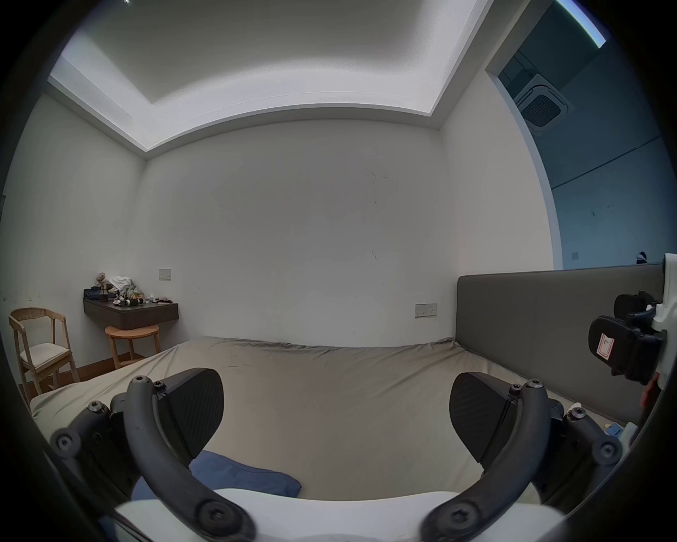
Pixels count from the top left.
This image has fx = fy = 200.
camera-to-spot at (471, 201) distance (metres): 1.17
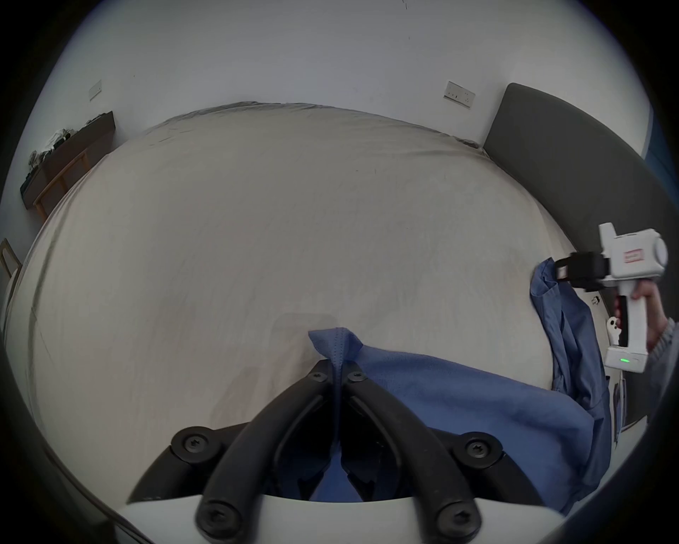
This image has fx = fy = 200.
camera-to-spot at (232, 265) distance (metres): 0.16
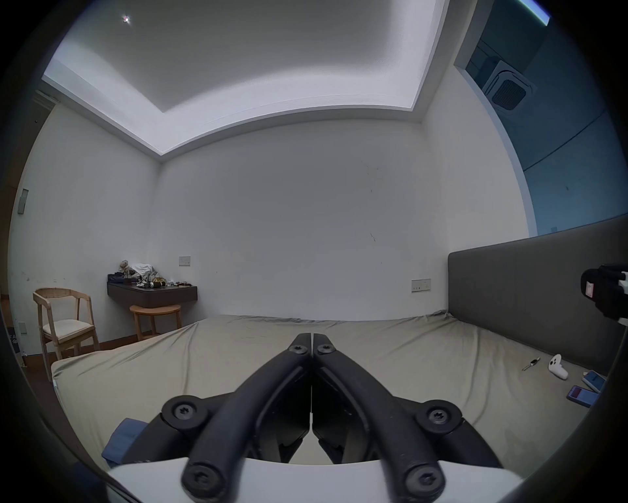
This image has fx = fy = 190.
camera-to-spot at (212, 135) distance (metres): 1.61
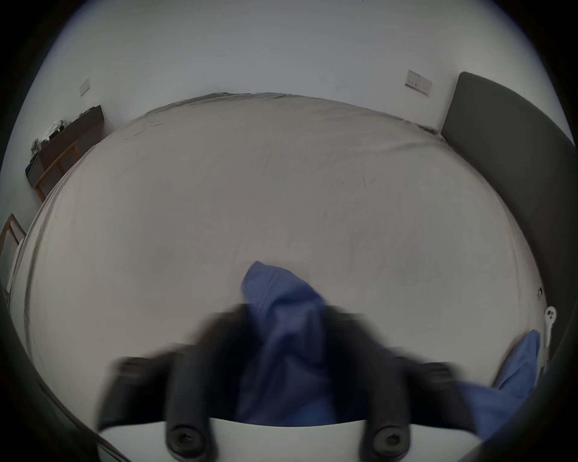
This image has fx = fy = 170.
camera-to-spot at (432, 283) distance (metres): 0.13
